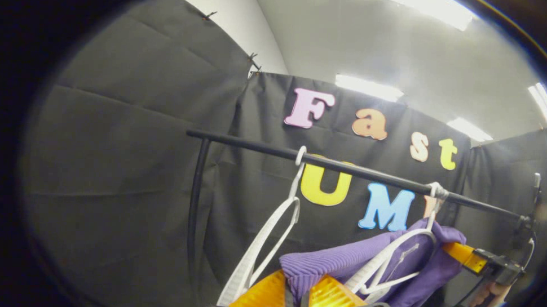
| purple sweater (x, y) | (326, 262) |
